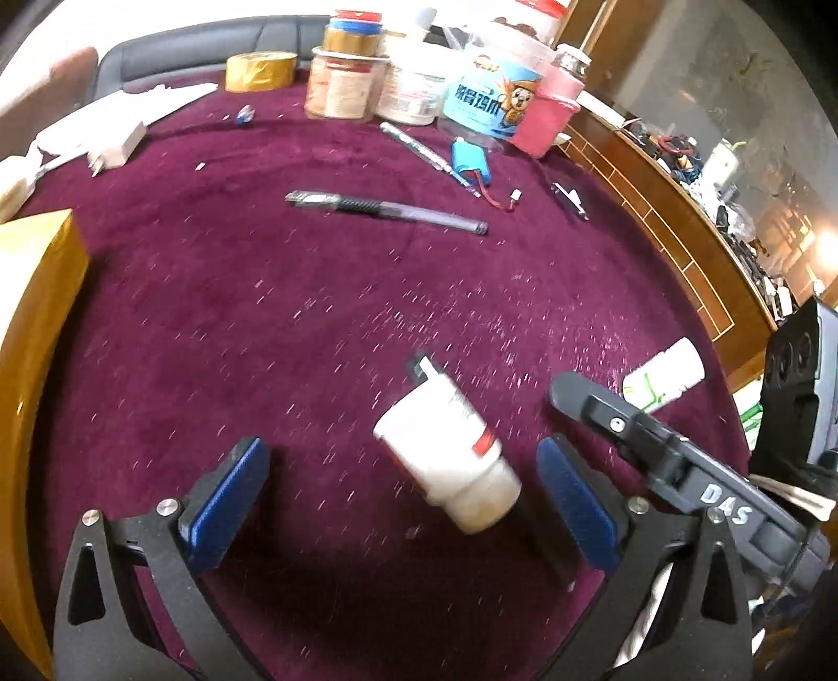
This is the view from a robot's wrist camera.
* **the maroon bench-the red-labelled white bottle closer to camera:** red-labelled white bottle
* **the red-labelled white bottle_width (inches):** 1.3
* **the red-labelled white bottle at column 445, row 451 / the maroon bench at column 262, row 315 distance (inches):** 4.2
